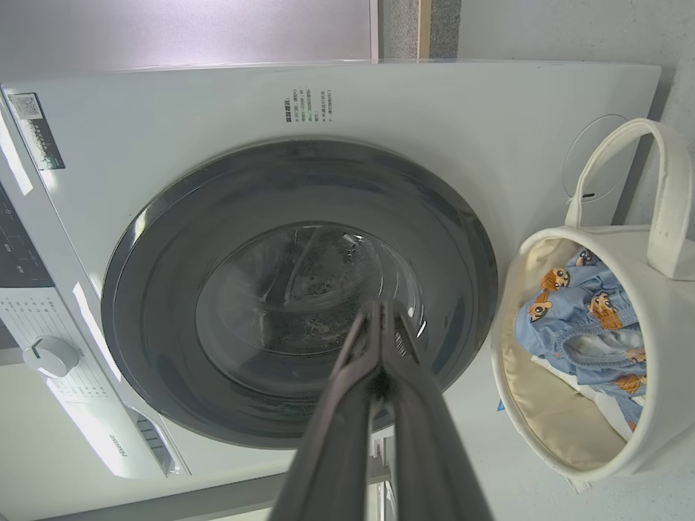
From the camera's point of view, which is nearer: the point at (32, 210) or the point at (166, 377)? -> the point at (32, 210)
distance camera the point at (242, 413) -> around 21.8 inches
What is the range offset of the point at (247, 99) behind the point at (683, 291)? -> around 3.7 inches
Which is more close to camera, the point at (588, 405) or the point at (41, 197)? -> the point at (41, 197)
